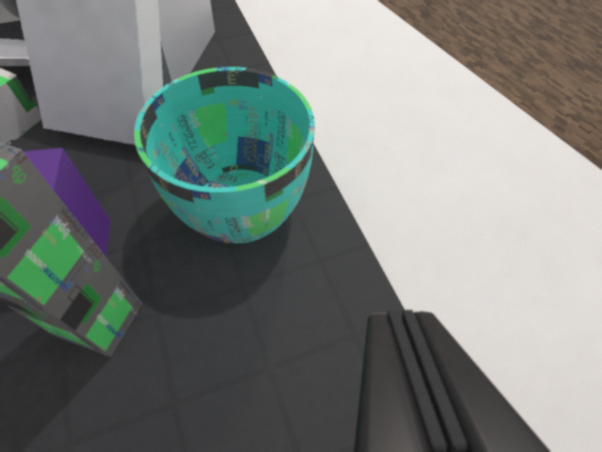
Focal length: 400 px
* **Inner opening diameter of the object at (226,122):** 7.7 centimeters
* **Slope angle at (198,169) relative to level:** 66°
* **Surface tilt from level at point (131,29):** 64°
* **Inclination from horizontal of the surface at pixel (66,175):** 90°
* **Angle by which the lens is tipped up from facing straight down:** 33°
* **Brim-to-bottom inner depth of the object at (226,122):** 6.2 centimeters
